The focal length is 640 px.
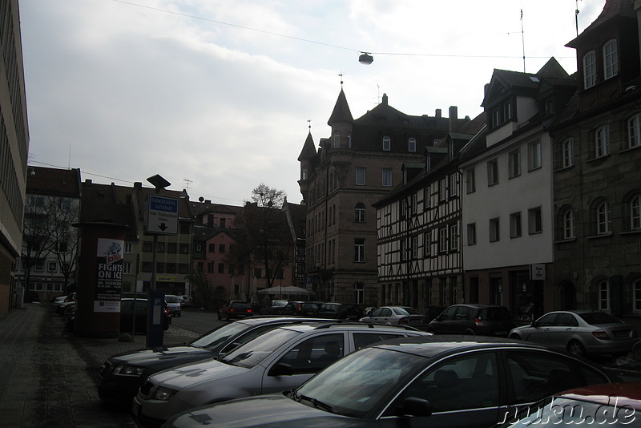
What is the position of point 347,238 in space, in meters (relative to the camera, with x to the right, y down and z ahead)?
(2.75, 2.51, 65.88)

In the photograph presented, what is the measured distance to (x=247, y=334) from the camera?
10.2 m

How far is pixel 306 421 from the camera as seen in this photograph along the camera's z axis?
15.7 feet

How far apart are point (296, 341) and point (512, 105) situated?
87.1 feet

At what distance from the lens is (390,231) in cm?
4934

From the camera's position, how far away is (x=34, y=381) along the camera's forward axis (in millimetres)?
12531

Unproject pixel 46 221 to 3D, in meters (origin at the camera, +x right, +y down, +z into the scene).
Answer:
(-29.74, 0.83, 69.75)

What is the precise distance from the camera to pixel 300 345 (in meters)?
7.64

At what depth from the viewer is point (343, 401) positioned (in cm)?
517

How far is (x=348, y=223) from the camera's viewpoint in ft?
217

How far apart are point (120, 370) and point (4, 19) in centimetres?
2134

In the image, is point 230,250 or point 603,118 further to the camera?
point 230,250

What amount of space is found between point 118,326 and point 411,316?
44.8 ft

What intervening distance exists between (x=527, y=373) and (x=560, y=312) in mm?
15520

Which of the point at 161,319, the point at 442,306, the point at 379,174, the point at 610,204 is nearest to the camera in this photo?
the point at 161,319

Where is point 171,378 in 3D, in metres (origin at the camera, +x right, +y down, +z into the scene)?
(-1.76, 1.94, 7.56)

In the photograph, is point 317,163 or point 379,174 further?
point 317,163

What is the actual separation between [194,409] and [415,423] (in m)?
1.92

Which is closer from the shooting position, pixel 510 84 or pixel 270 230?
pixel 510 84

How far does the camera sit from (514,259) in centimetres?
3077

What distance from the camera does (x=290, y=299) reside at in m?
73.2

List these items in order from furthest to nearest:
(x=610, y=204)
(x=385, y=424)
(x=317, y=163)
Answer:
(x=317, y=163) → (x=610, y=204) → (x=385, y=424)

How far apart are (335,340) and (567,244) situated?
21.3m
